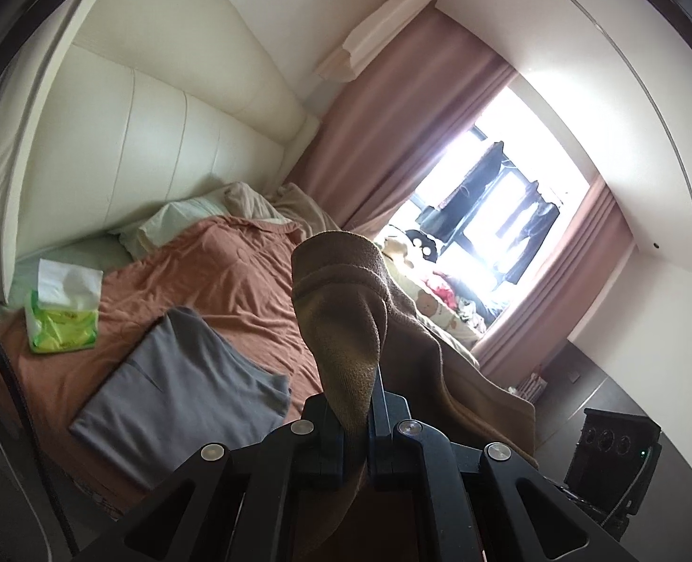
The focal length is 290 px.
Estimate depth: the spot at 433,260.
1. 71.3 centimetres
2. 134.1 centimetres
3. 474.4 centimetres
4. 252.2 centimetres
4
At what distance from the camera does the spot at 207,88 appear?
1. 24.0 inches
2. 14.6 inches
1
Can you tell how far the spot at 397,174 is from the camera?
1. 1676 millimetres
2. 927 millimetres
1
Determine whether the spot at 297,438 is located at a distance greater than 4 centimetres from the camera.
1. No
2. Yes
2
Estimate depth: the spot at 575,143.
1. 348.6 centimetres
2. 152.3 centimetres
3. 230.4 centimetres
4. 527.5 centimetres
2
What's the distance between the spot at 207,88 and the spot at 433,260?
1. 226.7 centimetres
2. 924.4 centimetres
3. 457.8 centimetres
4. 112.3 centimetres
1
